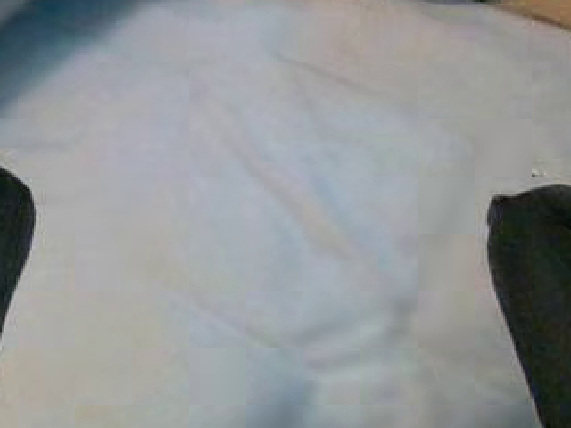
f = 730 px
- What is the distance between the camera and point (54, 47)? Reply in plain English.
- Point (54, 47) has a depth from the camera of 304 millimeters.
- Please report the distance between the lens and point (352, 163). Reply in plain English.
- Seen from the camera, point (352, 163) lies at a depth of 282 millimeters.
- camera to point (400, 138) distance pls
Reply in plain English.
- Measured from the camera, point (400, 138) is 285 millimeters away.
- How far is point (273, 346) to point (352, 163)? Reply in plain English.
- The distance separating point (273, 346) and point (352, 163) is roughly 75 millimeters.
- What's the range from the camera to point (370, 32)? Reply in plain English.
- The camera is separated from point (370, 32) by 299 millimeters.
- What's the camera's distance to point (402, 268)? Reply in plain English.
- Point (402, 268) appears at a camera distance of 276 millimeters.
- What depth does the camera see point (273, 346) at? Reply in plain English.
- The z-distance from the camera to point (273, 346) is 268 millimeters.
